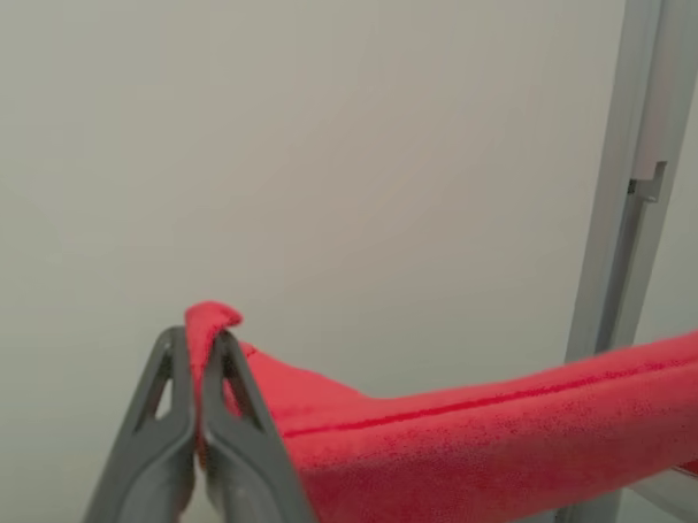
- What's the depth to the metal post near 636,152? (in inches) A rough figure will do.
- ~20 inches
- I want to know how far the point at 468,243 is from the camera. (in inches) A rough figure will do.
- ~20 inches
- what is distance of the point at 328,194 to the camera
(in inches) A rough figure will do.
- ~18 inches
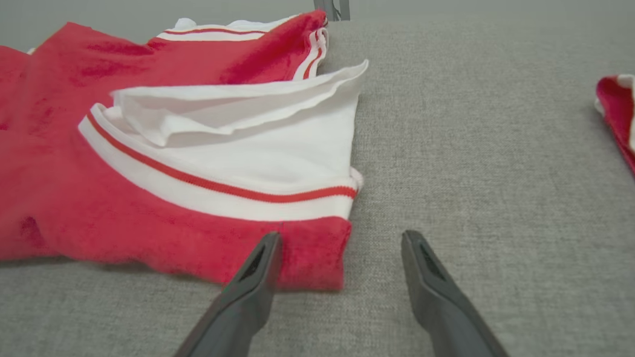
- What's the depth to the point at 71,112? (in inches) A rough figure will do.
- ~8 inches
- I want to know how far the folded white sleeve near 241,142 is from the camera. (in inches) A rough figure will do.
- ~6 inches
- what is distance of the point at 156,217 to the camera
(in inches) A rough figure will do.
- ~5 inches
